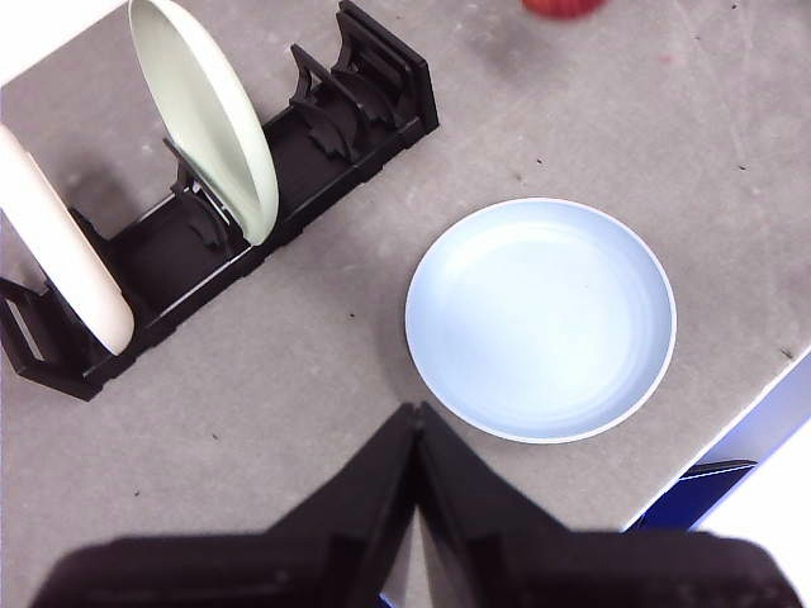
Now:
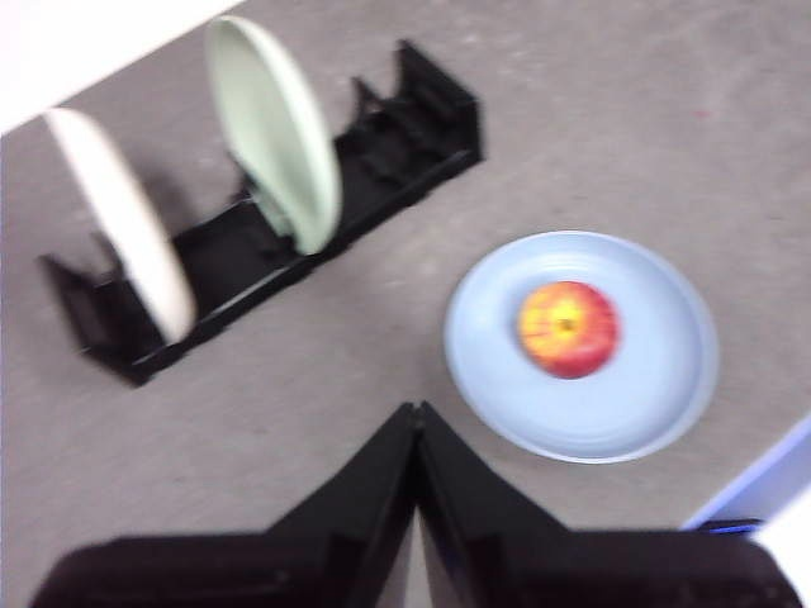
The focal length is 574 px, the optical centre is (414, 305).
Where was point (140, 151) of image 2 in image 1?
[77, 143]
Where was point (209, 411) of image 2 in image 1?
[165, 417]
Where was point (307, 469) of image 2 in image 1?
[269, 471]
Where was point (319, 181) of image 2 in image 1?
[250, 169]
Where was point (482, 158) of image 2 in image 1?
[436, 125]
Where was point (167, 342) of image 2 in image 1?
[112, 353]
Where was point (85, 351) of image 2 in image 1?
[22, 368]
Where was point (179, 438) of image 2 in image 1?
[135, 448]
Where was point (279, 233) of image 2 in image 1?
[223, 224]
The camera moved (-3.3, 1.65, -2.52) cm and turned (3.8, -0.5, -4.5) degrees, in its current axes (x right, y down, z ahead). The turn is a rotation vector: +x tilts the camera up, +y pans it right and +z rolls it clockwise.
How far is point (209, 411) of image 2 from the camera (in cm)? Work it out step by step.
Match in image 1: (165, 417)
Lens distortion: small
With the camera's turn undone = (165, 417) rotated by (-3.8, 0.5, 4.5) degrees = (158, 436)
Shift in x = 158 - 209 = -51 px
Pixels from centre = 158 - 414 = -256 px
Depth = (focal length * move right - pixels from centre * move ahead) / shift = (574 * (-3.3) - (-256) * (-2.52)) / (-51) = (-1894.2 - 645.12) / (-51) = -2539.32 / (-51) = 49.8 cm
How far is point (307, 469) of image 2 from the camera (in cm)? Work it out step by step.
Match in image 1: (269, 471)
Lens distortion: small
With the camera's turn undone = (269, 471) rotated by (-3.8, 0.5, 4.5) degrees = (257, 501)
Shift in x = 257 - 307 = -50 px
Pixels from centre = 257 - 414 = -157 px
Depth = (focal length * move right - pixels from centre * move ahead) / shift = (574 * (-3.3) - (-157) * (-2.52)) / (-50) = (-1894.2 - 395.64) / (-50) = -2289.84 / (-50) = 45.8 cm
